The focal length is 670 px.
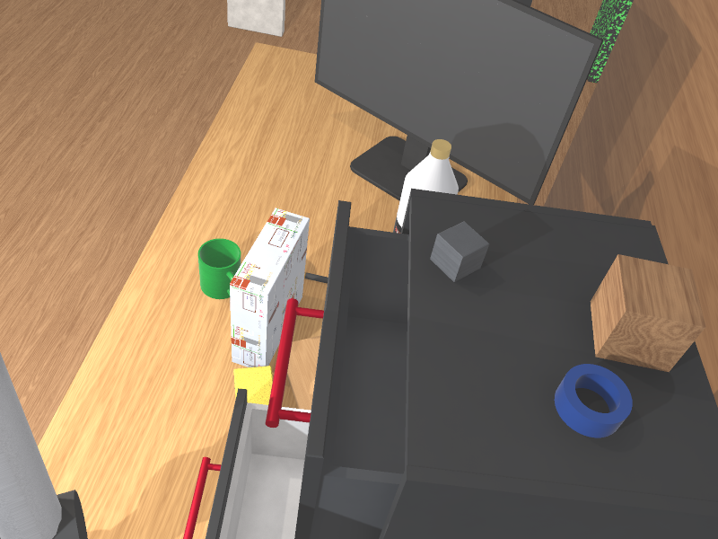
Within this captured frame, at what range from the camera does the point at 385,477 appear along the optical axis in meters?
0.471

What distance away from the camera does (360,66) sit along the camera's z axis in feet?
4.512

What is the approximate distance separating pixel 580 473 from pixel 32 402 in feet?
5.741

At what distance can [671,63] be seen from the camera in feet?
4.052

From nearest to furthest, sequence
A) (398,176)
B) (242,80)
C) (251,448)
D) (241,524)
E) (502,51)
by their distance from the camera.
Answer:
(241,524), (251,448), (502,51), (398,176), (242,80)

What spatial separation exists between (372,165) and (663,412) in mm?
1037

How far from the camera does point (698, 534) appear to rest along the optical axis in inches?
18.02

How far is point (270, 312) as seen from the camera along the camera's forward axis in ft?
3.225

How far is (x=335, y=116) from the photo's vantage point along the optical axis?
1574mm

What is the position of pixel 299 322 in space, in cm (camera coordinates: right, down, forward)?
(-10.3, 9.0, 115.5)

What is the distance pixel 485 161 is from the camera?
1.301m

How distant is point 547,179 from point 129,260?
168.2cm

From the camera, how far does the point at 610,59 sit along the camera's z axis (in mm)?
1622

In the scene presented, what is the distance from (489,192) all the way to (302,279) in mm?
520

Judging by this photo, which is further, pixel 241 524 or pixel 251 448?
pixel 251 448

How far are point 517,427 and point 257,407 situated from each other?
0.487 metres

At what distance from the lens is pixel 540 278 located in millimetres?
562

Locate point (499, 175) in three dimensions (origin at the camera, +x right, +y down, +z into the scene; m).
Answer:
(0.272, -0.182, 1.299)

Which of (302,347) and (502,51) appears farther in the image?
(502,51)

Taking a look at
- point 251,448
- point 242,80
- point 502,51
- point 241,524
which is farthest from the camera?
point 242,80

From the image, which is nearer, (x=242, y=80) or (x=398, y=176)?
(x=398, y=176)

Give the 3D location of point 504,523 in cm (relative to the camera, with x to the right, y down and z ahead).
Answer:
(10.1, 17.5, 46.4)

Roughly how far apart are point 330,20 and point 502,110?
40.9 cm
